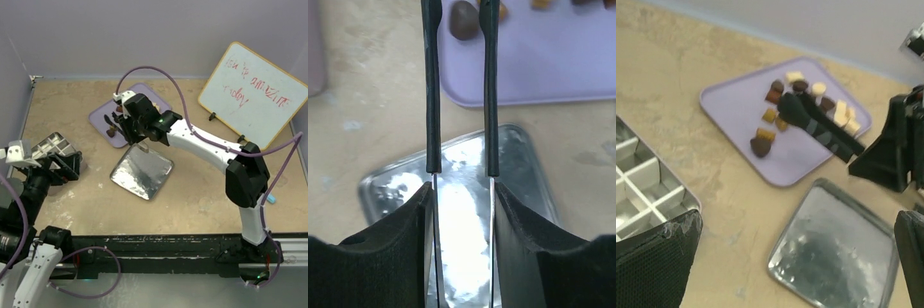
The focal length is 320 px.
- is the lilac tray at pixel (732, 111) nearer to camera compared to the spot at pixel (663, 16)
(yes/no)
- yes
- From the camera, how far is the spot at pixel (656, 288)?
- about 0.112 m
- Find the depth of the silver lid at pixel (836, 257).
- about 0.464 m
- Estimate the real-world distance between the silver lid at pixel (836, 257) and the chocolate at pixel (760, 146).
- about 0.207 m
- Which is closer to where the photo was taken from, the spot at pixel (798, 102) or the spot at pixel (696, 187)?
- the spot at pixel (798, 102)
